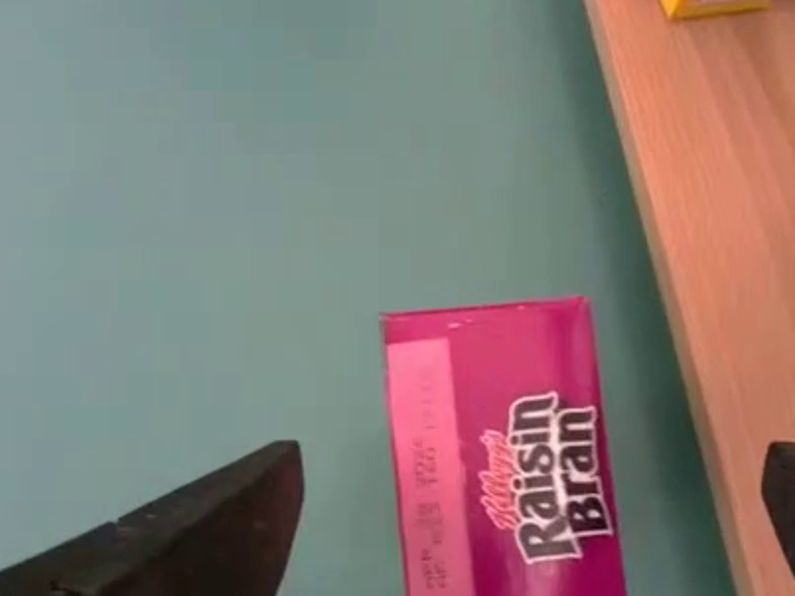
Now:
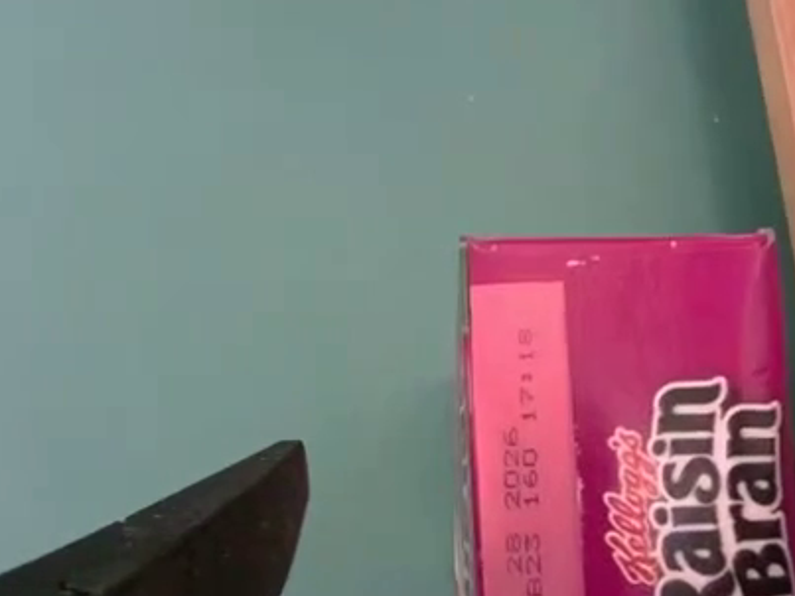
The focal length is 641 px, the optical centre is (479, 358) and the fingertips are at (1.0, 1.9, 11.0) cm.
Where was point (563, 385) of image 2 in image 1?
[450, 405]
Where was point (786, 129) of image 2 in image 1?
[647, 206]
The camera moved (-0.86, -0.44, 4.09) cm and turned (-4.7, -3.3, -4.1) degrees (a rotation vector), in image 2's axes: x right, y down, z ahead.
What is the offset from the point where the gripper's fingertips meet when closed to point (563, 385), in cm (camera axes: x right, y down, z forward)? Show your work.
In image 1: (450, 405)
Lens distortion: small
Without the rotation = (450, 405) rotated by (4.7, 3.3, 4.1) degrees = (486, 351)
Parallax in x = 486 - 563 = -77 px
Pixels from centre = 486 - 479 = 7 px
Depth = (focal length · move right - pixels from centre · move ahead) / parallax = (641 · (-0.86) - 7 · 4.09) / (-77) = (-551.26 - 28.63) / (-77) = -579.89 / (-77) = 7.5 cm
Right of the camera = (x - centre x) · depth / focal length = (563 - 479) · 7.5 / 641 = 1.0 cm
Down from the camera = (y - centre y) · depth / focal length = (385 - 358) · 7.5 / 641 = 0.3 cm
Offset = (right, down, depth) - fingertips = (1.0, 0.3, 7.5) - (1.0, 1.9, 11.0) = (0.0, -1.6, -3.5) cm
Is that point where the fingertips would close? no
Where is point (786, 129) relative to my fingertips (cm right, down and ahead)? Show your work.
In image 1: (647, 206)
Lens distortion: small
Without the rotation = (647, 206) rotated by (4.7, 3.3, 4.1) degrees = (704, 160)
Parallax in x = 704 - 786 = -82 px
Pixels from centre = 704 - 479 = 225 px
Depth = (focal length · move right - pixels from centre · move ahead) / parallax = (641 · (-0.86) - 225 · 4.09) / (-82) = (-551.26 - 920.25) / (-82) = -1471.51 / (-82) = 17.9 cm
Right of the camera ≈ 8.7 cm
Down from the camera ≈ -6.5 cm
Offset = (right, down, depth) - fingertips = (8.7, -6.5, 17.9) - (1.0, 1.9, 11.0) = (7.7, -8.4, 6.9) cm
Is that point where the fingertips would close? no
